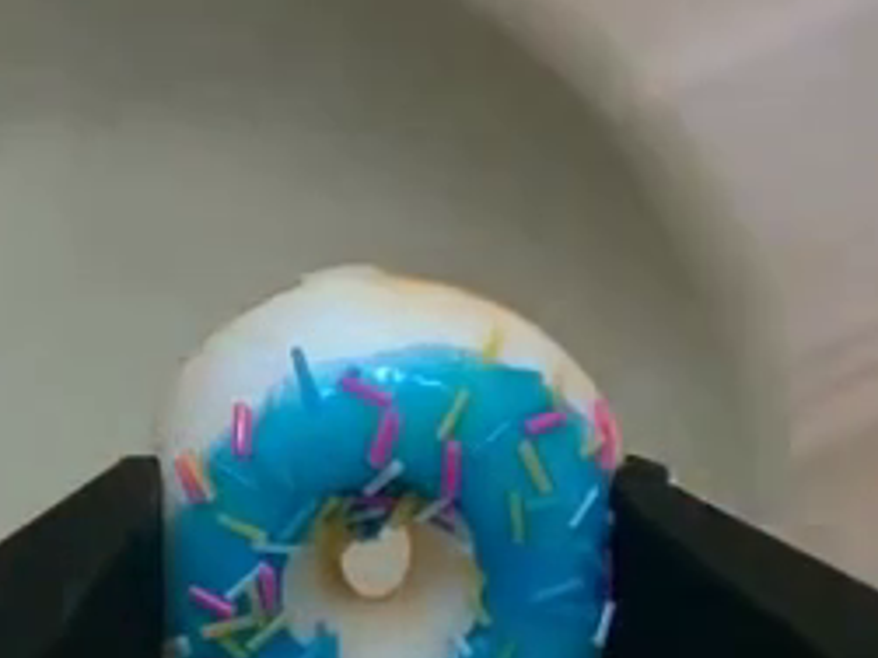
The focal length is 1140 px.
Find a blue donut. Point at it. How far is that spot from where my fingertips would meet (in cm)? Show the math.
Where the fingertips would meet: at (401, 525), depth ≈ 11.0 cm
Blue donut: at (421, 435), depth ≈ 9.0 cm
Forward = object depth - fingertip depth = 9.0 - 11.0 = -2.0 cm
Right of the fingertips ≈ 0.0 cm
Down from the fingertips ≈ -1.0 cm
Distance = sqrt(forward^2 + right^2 + down^2) = sqrt((-2.0)^2 + 0.0^2 + (-1.0)^2) = 2.2 cm
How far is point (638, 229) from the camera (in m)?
0.171
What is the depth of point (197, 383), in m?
0.097
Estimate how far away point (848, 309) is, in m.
0.175
